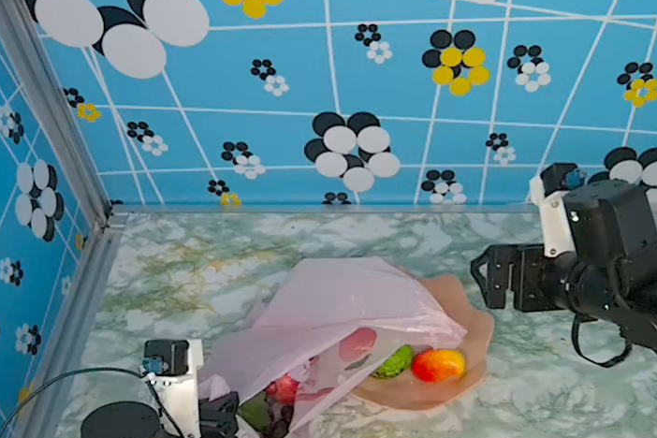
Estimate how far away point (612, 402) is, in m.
0.981
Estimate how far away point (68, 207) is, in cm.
117.9
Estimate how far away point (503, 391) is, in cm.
100.2
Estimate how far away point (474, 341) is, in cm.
102.6
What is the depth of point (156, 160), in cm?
119.2
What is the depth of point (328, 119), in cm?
113.0
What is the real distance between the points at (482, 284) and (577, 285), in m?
0.123
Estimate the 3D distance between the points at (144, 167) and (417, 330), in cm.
65.3
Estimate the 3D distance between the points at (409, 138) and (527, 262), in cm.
55.8
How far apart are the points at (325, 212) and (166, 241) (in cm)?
28.0
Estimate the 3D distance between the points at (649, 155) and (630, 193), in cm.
68.7
